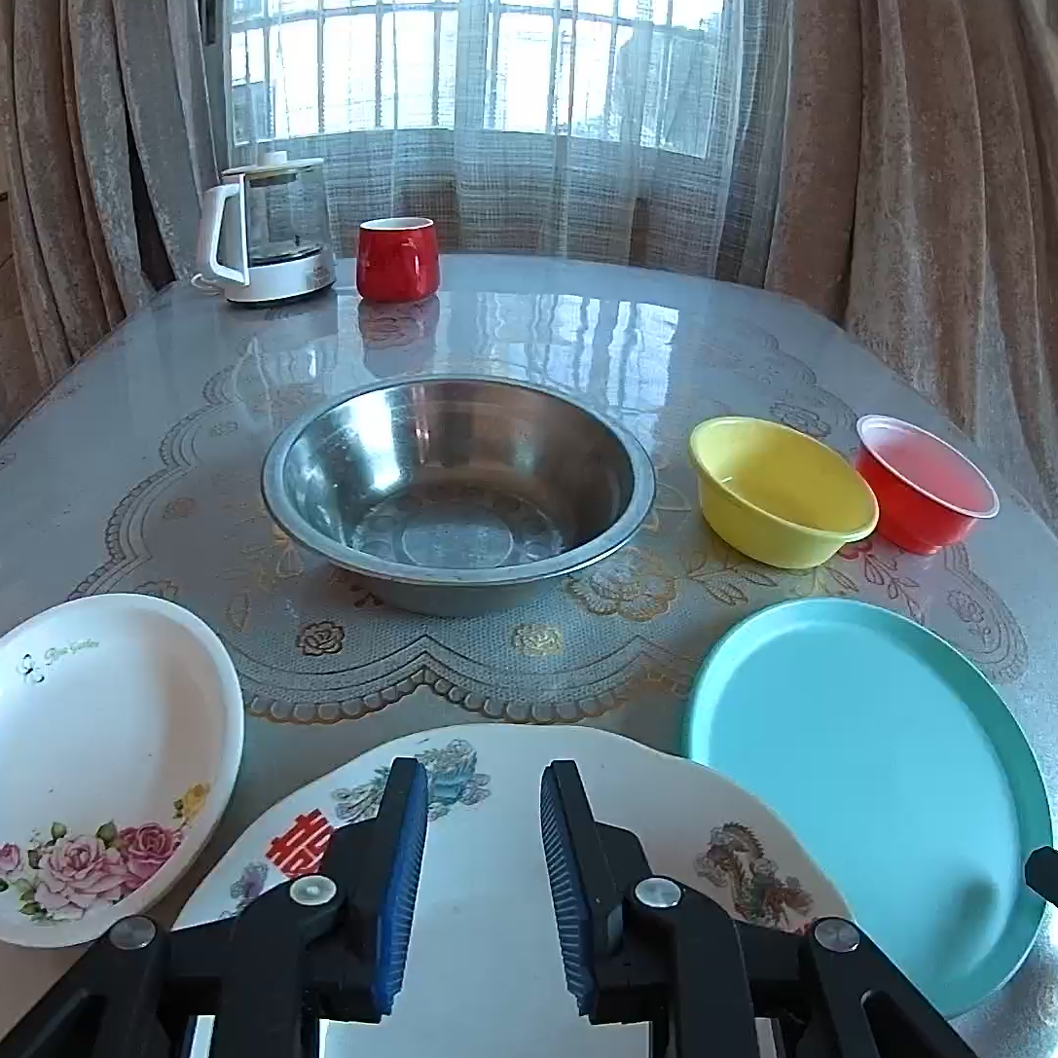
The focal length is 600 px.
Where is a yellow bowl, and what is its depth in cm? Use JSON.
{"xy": [779, 494], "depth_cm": 33.4}
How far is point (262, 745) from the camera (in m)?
0.215
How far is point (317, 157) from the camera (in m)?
0.792
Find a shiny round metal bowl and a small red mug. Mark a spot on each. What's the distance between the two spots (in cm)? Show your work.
Shiny round metal bowl: at (460, 494), depth ≈ 32.5 cm
Small red mug: at (395, 257), depth ≈ 52.0 cm
Gap across the image ≈ 30.5 cm
Depth gap = 52.0 − 32.5 = 19.5 cm
Distance = √(gap across the image² + depth gap²) = √(30.5² + 19.5²) = 36.2 cm
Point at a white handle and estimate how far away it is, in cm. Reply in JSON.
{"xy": [211, 226], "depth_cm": 46.3}
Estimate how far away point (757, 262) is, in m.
0.887
